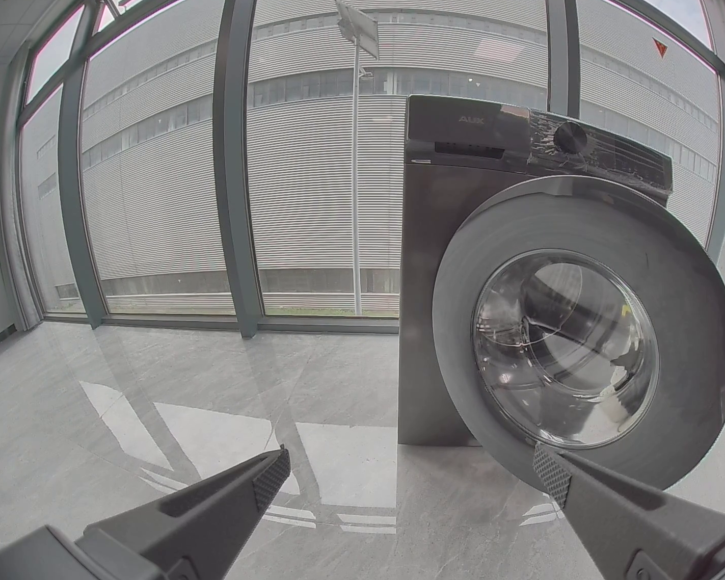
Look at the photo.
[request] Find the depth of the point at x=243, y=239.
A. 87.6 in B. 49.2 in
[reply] B. 49.2 in
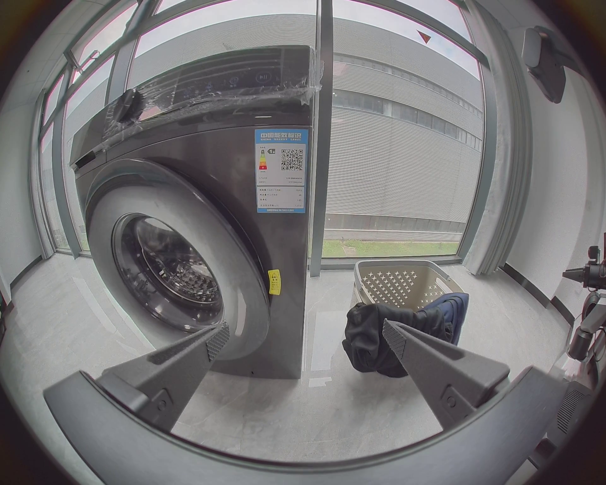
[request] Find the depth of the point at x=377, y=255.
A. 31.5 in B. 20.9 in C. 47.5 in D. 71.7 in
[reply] C. 47.5 in
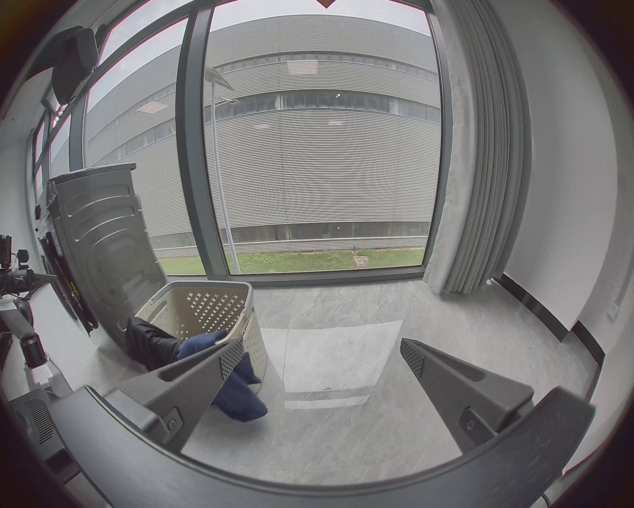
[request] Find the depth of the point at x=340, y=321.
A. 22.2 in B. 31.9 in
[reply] B. 31.9 in
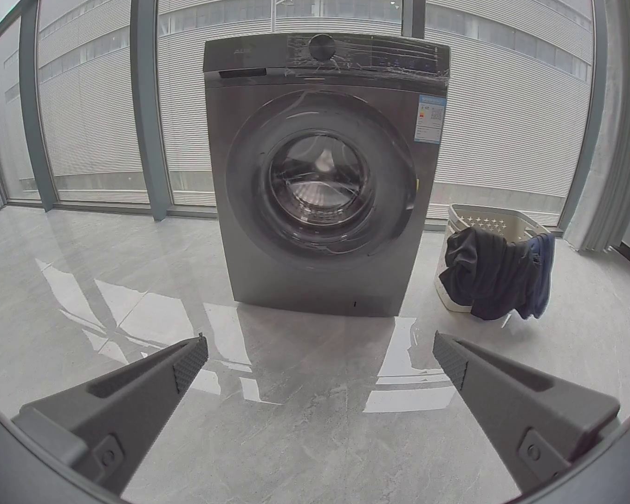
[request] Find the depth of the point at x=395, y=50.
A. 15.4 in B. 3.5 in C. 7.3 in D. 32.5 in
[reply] A. 15.4 in
